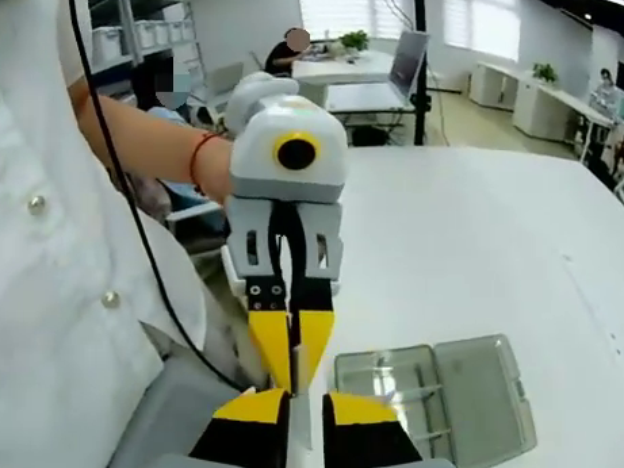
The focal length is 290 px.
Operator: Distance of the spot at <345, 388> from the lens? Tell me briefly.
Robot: 12.2 inches from the camera.
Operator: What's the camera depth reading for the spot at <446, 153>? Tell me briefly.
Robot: Roughly 29.8 inches from the viewpoint.
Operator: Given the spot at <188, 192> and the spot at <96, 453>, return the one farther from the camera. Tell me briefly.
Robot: I think the spot at <188, 192>.
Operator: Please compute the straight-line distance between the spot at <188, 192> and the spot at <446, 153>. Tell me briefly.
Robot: approx 34.6 inches
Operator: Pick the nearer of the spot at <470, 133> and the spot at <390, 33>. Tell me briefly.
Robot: The spot at <470, 133> is nearer.
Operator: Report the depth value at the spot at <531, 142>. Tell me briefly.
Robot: It's roughly 103.8 inches from the lens.
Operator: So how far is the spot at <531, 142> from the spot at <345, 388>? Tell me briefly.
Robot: About 149.0 inches.
